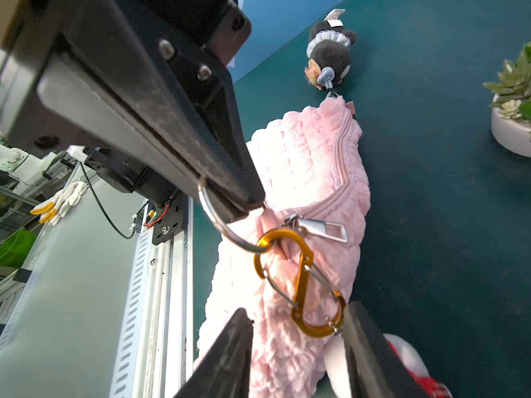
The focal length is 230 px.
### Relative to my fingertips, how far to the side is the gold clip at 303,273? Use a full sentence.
Lining my fingers up with the gold clip at 303,273 takes a sideways move of 0.6 centimeters right.

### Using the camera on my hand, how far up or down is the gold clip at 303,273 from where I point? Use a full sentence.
From the hand camera's perspective, the gold clip at 303,273 is offset from the gripper centerline by 0.3 centimeters up.

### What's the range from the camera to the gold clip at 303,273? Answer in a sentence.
The distance between the camera and the gold clip at 303,273 comes out to 11.5 centimeters.

